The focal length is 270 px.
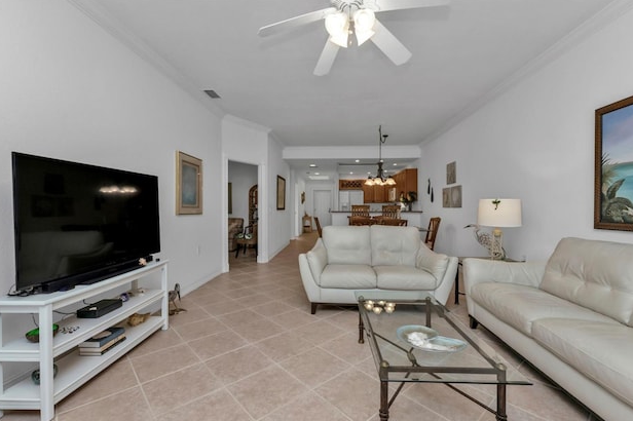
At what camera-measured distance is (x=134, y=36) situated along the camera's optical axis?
2.41 metres

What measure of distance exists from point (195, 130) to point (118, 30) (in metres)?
1.54

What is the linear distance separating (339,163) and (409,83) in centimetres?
442

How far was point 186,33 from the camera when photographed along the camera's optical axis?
237cm

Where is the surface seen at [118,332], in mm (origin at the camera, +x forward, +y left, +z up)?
(1991, 1463, -902)

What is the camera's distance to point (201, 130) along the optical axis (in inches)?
155

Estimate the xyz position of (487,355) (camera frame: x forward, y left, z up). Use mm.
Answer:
(1358, -854, -727)

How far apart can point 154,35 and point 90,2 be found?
0.47 m

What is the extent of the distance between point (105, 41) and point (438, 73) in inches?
127

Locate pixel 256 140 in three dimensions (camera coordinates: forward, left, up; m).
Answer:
(5.28, 1.17, 1.36)

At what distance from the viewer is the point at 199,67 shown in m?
2.96

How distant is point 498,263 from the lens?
244cm

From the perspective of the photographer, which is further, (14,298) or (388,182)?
(388,182)

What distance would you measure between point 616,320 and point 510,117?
248 centimetres

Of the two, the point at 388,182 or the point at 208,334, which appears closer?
the point at 208,334

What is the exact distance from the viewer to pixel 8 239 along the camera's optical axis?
160cm

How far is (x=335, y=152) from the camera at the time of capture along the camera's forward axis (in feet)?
22.1

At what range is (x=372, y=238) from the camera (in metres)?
3.41

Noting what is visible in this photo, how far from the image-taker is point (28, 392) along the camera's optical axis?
144 centimetres

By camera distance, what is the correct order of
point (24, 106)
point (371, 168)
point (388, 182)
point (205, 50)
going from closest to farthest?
point (24, 106)
point (205, 50)
point (388, 182)
point (371, 168)

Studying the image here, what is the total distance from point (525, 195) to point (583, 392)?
2176mm

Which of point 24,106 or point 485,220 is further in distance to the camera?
point 485,220

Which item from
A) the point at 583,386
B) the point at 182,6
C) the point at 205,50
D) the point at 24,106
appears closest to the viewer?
the point at 583,386
